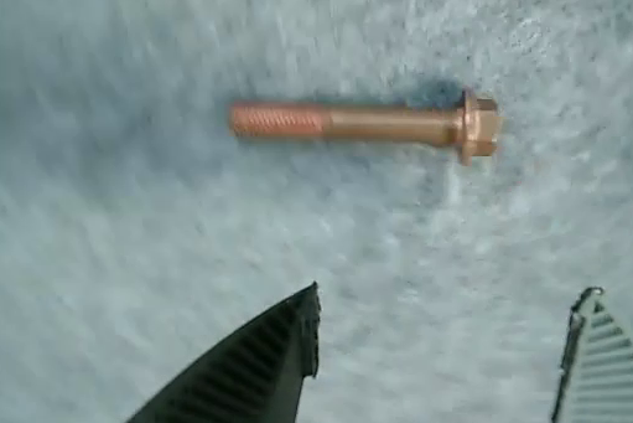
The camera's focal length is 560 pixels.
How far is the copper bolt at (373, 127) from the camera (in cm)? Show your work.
Actual span ≈ 7.3 cm
Endpoints: (231, 127), (499, 127)
Span in the image = 499 - 231 = 268 px
Distance = focal length * actual span / span in the image = 560 * 7.3 / 268 = 15.3 cm
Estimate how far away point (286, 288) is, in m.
0.181
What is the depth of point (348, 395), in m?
0.195
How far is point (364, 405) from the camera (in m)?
0.196
